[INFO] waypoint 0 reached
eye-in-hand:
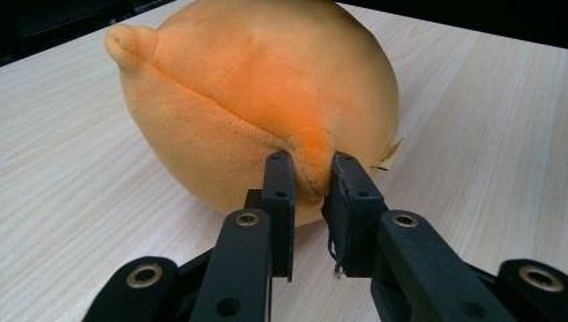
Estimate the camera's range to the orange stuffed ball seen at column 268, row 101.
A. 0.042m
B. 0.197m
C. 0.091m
C.

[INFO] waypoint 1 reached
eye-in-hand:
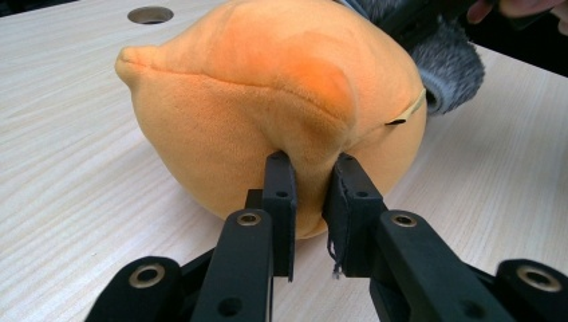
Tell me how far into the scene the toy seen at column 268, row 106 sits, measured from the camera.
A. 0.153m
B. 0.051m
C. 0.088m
C.

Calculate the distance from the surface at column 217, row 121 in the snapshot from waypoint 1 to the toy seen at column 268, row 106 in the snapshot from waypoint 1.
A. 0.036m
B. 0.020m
B.

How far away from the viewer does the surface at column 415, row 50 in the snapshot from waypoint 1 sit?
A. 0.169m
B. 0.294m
A.

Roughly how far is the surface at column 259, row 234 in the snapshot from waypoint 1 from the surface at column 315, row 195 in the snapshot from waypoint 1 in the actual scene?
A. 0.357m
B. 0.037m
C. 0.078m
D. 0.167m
B.

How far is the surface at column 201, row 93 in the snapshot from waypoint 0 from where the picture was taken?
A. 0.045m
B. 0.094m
B.

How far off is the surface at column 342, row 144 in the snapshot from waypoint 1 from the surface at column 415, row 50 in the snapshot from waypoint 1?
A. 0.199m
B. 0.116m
B.

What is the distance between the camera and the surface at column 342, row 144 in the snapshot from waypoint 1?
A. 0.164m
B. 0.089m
B.

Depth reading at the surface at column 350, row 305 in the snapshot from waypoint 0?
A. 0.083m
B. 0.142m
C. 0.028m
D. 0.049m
B.

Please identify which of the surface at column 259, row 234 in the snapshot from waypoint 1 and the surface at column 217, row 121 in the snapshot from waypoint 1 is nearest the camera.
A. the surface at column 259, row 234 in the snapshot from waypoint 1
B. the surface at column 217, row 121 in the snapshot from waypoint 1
A.

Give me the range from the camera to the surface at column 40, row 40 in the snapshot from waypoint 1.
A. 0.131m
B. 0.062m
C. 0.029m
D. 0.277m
D.

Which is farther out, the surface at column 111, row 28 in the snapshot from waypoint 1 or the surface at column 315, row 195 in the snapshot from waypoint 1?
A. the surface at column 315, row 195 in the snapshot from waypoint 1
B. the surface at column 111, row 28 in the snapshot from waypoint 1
B.

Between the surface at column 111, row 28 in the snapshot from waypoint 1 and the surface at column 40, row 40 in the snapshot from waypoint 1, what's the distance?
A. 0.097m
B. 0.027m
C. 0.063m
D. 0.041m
C.

